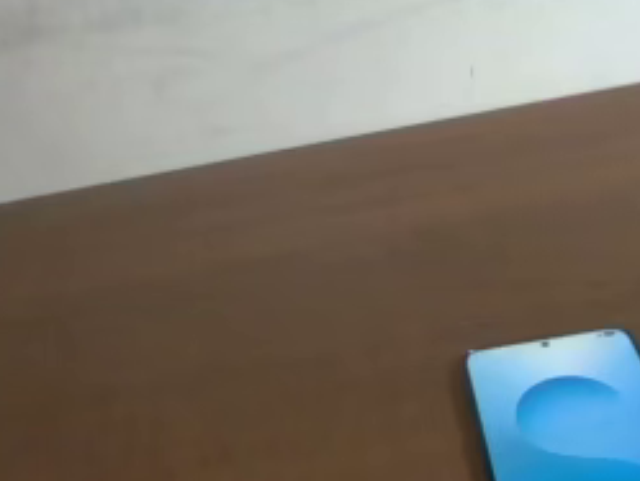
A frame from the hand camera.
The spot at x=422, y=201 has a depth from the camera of 522mm.
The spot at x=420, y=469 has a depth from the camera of 332mm.
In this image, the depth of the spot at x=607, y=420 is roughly 326mm.
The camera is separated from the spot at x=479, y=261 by 453mm.
